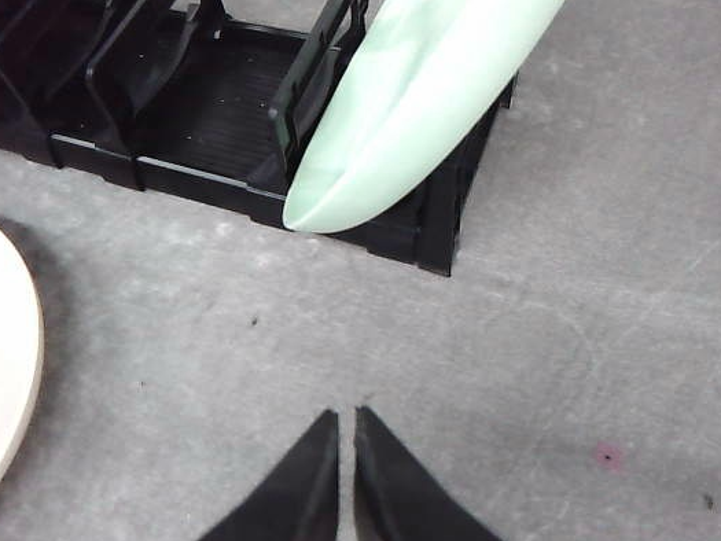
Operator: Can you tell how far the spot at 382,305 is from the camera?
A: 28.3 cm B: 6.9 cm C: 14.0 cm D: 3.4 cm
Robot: A
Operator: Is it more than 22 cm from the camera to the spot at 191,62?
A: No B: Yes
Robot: B
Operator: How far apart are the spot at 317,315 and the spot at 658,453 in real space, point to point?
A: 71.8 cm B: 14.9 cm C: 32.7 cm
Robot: B
